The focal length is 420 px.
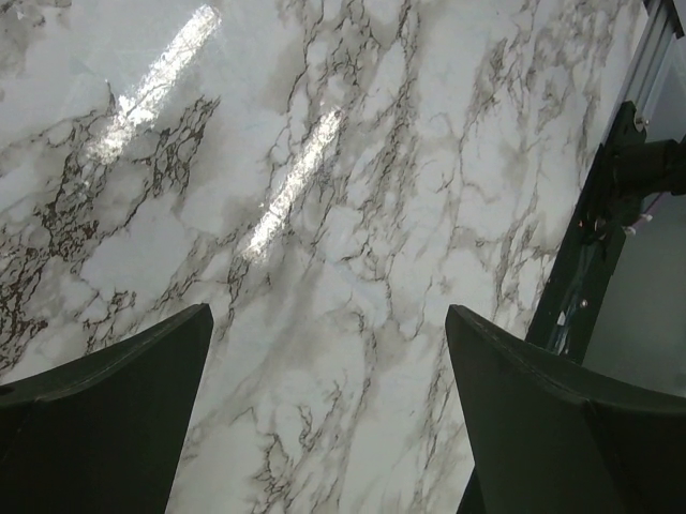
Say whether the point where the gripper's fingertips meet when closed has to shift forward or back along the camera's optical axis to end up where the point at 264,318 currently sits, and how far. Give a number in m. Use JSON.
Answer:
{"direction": "forward", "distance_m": 0.124}

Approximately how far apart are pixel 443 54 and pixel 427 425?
322mm

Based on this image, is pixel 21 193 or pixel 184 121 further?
pixel 184 121

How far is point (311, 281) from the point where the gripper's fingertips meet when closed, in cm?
14.4

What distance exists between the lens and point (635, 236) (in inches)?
23.27

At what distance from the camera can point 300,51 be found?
0.28 metres

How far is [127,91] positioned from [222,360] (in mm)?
161

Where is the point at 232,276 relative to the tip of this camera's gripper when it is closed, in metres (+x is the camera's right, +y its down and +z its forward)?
(-0.064, -0.010, 0.110)

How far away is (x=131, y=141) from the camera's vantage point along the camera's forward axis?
224 mm

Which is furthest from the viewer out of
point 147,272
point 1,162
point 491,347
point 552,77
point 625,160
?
point 625,160

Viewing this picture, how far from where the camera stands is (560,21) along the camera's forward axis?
1.518 ft

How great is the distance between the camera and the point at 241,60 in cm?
25.7

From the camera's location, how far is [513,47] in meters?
0.42

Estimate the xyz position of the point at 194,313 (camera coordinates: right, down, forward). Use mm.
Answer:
(-49, 17, 136)

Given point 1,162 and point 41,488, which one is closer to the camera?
point 41,488

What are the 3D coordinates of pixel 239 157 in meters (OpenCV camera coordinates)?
(-0.066, -0.064, 0.259)

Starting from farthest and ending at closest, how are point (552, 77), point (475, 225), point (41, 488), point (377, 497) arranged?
point (552, 77)
point (475, 225)
point (377, 497)
point (41, 488)

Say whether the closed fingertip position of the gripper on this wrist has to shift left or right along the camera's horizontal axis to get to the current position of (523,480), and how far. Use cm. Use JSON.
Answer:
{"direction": "right", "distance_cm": 4.4}

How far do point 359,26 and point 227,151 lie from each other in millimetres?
145

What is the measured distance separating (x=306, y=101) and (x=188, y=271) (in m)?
0.14

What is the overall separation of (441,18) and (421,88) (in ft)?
0.22

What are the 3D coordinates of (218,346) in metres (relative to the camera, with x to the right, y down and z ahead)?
(-0.078, 0.052, 0.256)

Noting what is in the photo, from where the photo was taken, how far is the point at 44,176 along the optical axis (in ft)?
0.67

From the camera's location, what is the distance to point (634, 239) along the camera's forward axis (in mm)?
590

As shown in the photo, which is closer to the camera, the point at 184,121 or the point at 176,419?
the point at 176,419

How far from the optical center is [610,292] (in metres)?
0.55

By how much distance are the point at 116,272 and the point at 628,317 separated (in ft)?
2.11
